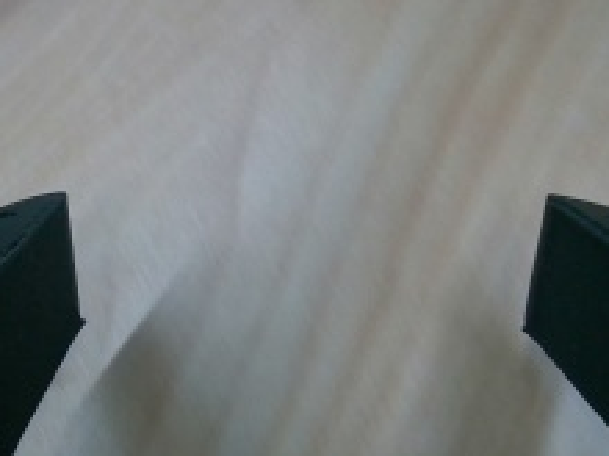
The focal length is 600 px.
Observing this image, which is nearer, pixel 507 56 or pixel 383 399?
pixel 383 399

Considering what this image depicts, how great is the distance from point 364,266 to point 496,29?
6.9 cm

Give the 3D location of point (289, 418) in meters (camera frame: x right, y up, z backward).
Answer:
(-0.003, -0.034, -0.106)

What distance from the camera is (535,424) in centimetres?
10.6

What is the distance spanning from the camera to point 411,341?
0.368ft

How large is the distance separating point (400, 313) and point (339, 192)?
2.8cm

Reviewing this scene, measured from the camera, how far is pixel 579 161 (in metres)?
0.13

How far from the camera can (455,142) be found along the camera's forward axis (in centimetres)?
13.0

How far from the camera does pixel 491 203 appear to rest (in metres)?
0.12

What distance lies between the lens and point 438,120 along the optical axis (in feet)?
0.44

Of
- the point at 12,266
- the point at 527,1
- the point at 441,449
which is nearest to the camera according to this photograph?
the point at 12,266

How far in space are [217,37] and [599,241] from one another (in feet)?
0.33

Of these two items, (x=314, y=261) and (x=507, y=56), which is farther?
(x=507, y=56)

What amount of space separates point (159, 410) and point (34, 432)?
23 mm

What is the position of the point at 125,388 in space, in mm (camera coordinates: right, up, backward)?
(-33, -29, -108)

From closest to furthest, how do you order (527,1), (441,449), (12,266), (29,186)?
(12,266) < (441,449) < (29,186) < (527,1)

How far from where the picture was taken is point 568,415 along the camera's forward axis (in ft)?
0.35

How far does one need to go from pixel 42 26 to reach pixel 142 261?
7.3 centimetres

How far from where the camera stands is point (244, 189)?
12.6 centimetres

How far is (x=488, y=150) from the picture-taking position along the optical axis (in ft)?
0.42

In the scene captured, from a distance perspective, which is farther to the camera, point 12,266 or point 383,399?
point 383,399

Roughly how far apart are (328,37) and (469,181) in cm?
4.9

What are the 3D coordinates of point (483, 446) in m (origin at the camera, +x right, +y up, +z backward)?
(0.030, -0.037, -0.104)
